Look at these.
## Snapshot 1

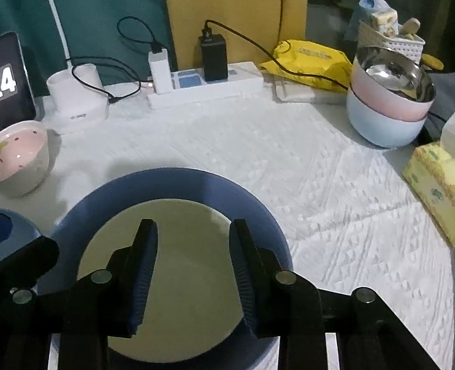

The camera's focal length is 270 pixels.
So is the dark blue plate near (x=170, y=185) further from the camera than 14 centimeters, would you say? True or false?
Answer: true
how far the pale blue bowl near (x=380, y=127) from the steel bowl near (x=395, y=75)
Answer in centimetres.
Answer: around 9.0 centimeters
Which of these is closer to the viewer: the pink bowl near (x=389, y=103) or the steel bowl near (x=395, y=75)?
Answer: the pink bowl
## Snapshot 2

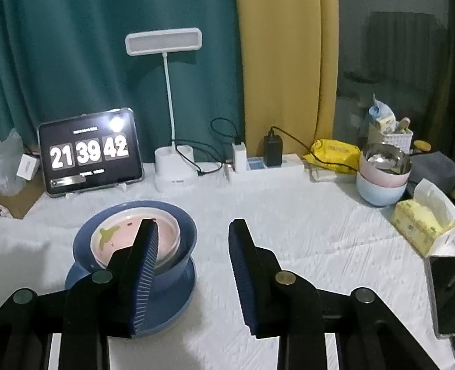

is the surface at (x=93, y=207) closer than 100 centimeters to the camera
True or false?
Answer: true
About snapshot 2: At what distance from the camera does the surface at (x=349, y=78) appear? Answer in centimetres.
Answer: around 84.6 centimeters
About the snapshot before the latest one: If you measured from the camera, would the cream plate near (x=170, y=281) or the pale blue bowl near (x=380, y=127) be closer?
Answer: the cream plate
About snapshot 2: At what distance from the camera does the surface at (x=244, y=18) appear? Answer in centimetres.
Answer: around 49.4 centimeters
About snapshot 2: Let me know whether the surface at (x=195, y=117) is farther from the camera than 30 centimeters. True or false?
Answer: true
